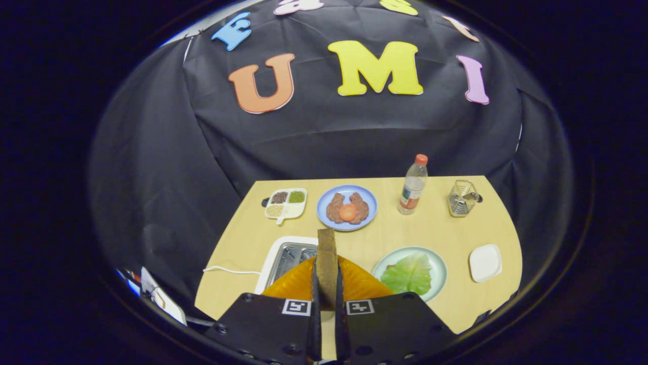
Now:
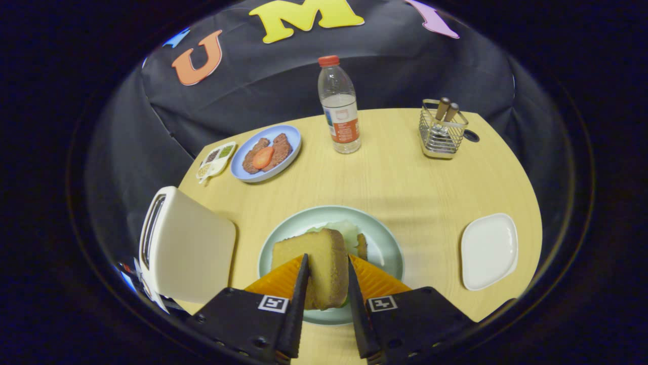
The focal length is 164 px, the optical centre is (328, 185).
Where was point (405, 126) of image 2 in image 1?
[438, 193]
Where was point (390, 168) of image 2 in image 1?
[433, 225]
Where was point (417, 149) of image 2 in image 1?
[446, 211]
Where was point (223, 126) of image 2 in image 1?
[278, 166]
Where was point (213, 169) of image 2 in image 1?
[287, 212]
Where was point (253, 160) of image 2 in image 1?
[339, 213]
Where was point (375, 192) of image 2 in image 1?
[427, 239]
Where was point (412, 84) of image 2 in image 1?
[442, 153]
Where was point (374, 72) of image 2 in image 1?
[419, 143]
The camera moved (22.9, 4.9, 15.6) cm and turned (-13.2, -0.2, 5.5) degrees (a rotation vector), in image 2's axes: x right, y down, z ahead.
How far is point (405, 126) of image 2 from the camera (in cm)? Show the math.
In image 1: (438, 193)
Lens distortion: too large to triangulate
Estimated depth ≈ 36.3 cm
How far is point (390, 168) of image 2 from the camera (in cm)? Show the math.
In image 1: (433, 225)
Lens distortion: too large to triangulate
Estimated depth ≈ 29.6 cm
